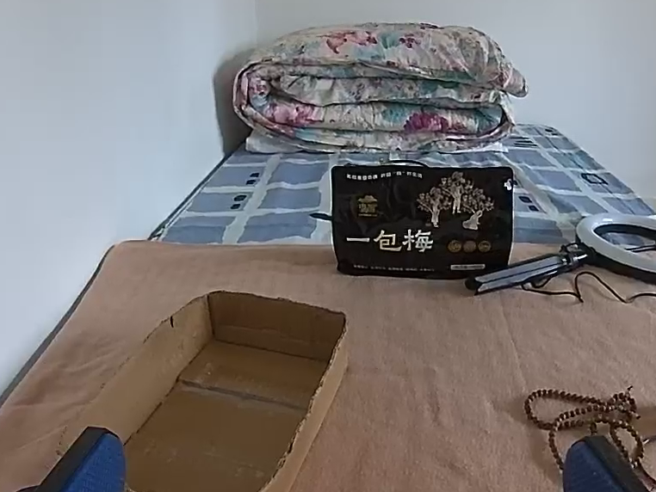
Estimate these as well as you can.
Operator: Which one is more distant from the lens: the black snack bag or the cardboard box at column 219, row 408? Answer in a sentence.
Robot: When the black snack bag and the cardboard box at column 219, row 408 are compared by camera distance, the farther is the black snack bag.
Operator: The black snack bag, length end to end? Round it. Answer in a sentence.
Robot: Taking its longest dimension, the black snack bag measures about 9 inches.
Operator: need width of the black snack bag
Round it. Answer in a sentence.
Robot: The width across the black snack bag works out to 6 inches.
